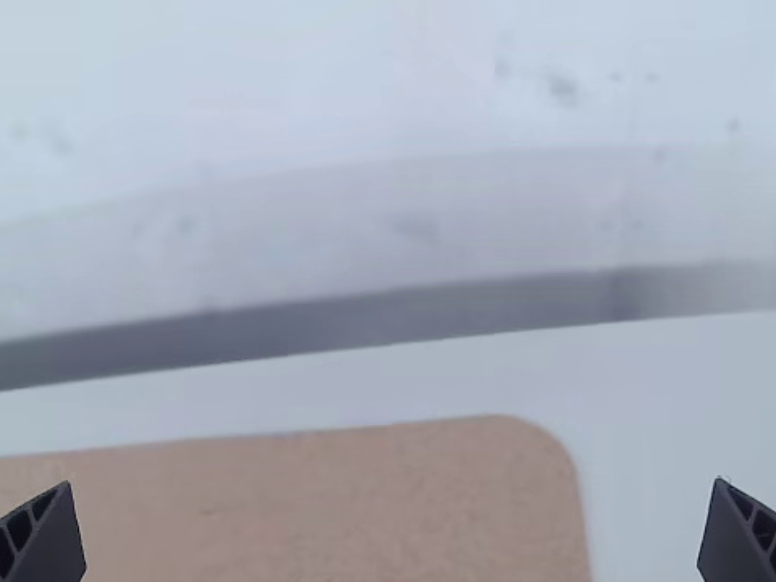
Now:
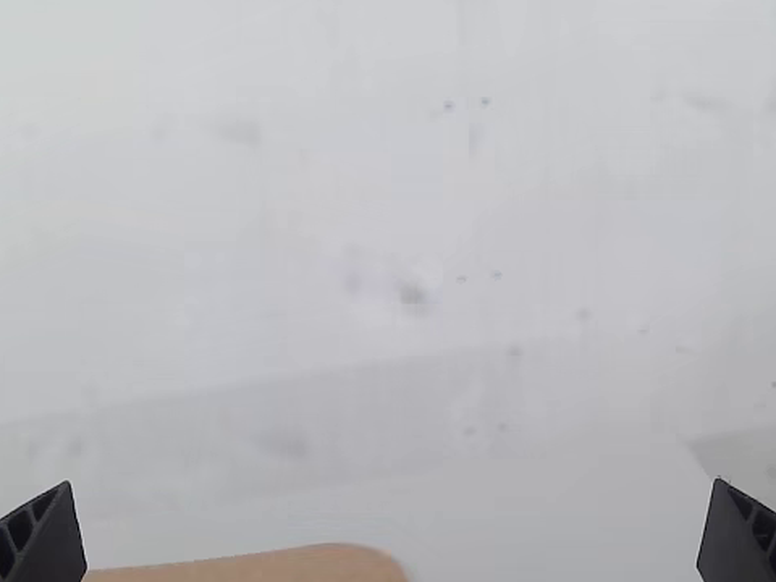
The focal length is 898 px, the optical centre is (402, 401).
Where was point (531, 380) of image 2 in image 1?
[673, 182]
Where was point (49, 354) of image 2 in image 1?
[158, 137]
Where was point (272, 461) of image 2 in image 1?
[399, 240]
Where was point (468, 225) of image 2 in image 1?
[625, 28]
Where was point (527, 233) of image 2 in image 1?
[685, 43]
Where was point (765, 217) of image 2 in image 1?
out of view
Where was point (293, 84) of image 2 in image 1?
out of view
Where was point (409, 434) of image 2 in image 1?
[544, 221]
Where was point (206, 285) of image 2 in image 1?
[338, 68]
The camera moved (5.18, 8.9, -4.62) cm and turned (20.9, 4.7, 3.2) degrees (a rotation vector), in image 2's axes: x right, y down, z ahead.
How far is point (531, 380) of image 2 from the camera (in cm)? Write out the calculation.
In image 1: (673, 182)
Lens distortion: too large to triangulate
Depth by eye: about 79.5 cm
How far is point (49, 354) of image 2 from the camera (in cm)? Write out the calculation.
In image 1: (158, 137)
Lens distortion: too large to triangulate
Depth by eye: about 73.0 cm
